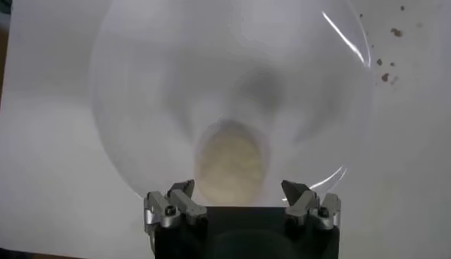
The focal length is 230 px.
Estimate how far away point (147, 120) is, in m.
0.27
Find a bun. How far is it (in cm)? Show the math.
Position in the image: (230, 164)
Opposite edges: (202, 155), (261, 183)
Size in pixels = sqrt((261 - 202)^2 + (183 - 155)^2) = 65 px
Physical size: about 8.1 cm
Distance from the camera = focal length * physical size / size in pixels = 230 * 8.1 / 65 = 28.7 cm
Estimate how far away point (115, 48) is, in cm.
25.0
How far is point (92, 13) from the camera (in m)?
0.26
